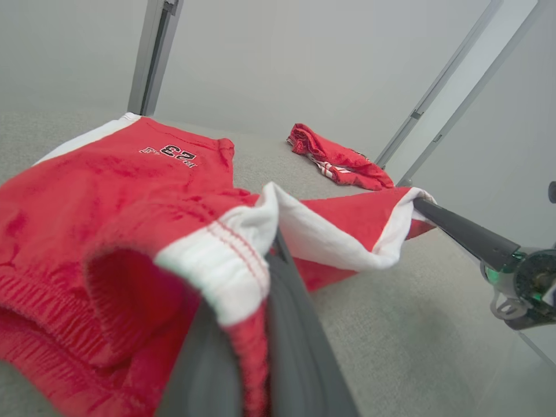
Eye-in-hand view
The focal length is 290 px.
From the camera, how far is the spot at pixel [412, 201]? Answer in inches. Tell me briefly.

From where the picture was taken, the spot at pixel [412, 201] is about 11.1 inches away.

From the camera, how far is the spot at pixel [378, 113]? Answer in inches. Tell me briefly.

From where the picture was taken, the spot at pixel [378, 113] is about 44.0 inches away.

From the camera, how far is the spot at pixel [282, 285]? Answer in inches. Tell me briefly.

From where the picture was taken, the spot at pixel [282, 285] is about 2.8 inches away.

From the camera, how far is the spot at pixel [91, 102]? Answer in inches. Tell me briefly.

From where the picture was taken, the spot at pixel [91, 102] is about 23.0 inches away.

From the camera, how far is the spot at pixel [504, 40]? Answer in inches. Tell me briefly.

From where the picture was taken, the spot at pixel [504, 40] is about 45.0 inches away.

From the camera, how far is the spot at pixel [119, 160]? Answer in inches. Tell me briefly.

From where the picture was taken, the spot at pixel [119, 160] is about 9.8 inches away.

